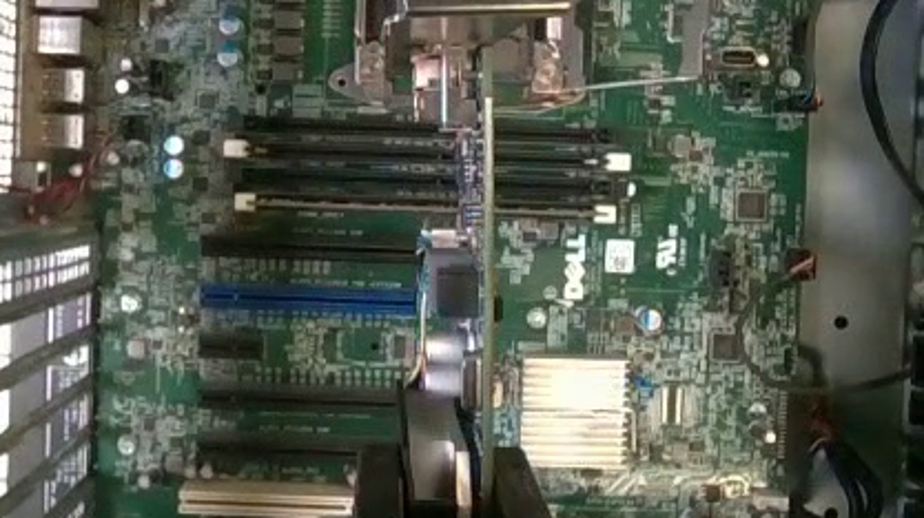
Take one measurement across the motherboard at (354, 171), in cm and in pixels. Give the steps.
Physical size ≈ 28.6 cm
Opposite edges: (92, 175), (803, 165)
Apparent size = √((803 − 92)² + (175 − 165)²) = 711 px
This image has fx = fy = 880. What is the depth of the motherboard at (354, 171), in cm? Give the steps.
Distance from the camera = focal length × physical size / apparent size = 880 × 28.6 / 711 = 35.4 cm
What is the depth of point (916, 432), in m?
0.30
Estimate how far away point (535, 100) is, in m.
0.34
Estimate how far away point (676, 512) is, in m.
0.35
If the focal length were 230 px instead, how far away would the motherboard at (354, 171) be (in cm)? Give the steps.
Distance from the camera = focal length × physical size / apparent size = 230 × 28.6 / 711 = 9.3 cm
